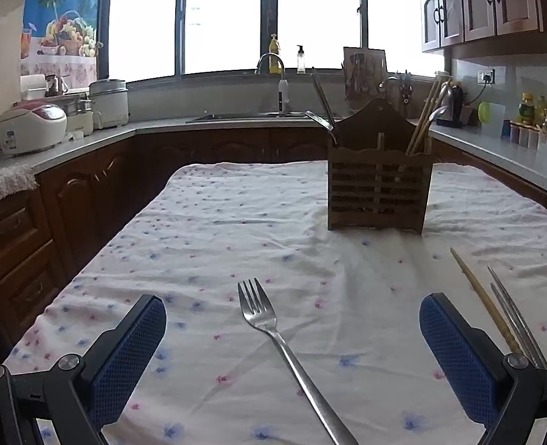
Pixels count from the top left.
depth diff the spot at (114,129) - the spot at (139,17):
-12.7 in
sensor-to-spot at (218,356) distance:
8.8 in
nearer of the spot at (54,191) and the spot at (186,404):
the spot at (186,404)
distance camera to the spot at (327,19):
68.6 in
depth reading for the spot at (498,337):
8.1 in
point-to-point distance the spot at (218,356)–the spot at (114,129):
62.7 in
